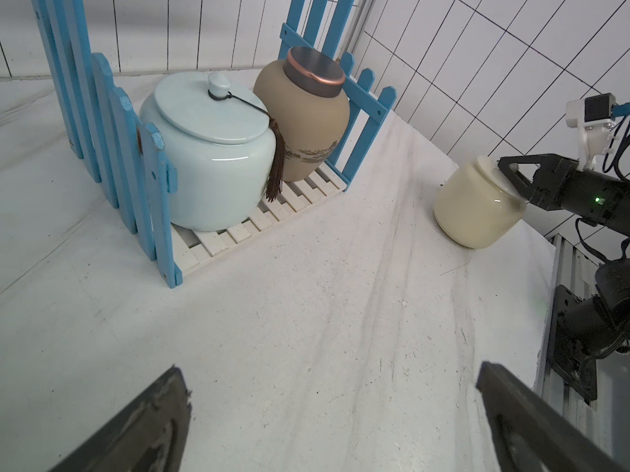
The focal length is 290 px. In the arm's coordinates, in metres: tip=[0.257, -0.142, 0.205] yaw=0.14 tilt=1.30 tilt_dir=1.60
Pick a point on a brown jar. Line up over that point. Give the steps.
Brown jar: pixel (300, 91)
Spot straight below the gripper: (230, 470)
Error right in the image ≈ -0.013 m (measured parallel to the ground, though from here the point appears right of the landing spot)
Error up in the image ≈ 0.287 m
Image right, in the arm's axes = (cos(yaw), sin(yaw)) = (cos(0.14), sin(0.14)) = (0.990, 0.140)
Image up, in the arm's axes = (-sin(yaw), cos(yaw)) = (-0.140, 0.990)
Move = error right * image right + error up * image up = -0.013 * (0.990, 0.140) + 0.287 * (-0.140, 0.990) = (-0.053, 0.282) m
Target = tip + move = (0.257, -0.142) + (-0.053, 0.282) = (0.204, 0.140) m
Length of the move = sqrt((-0.053)^2 + 0.282^2) = 0.287 m
Lined up already (within 0.02 m)? 0.287 >= 0.02, so no
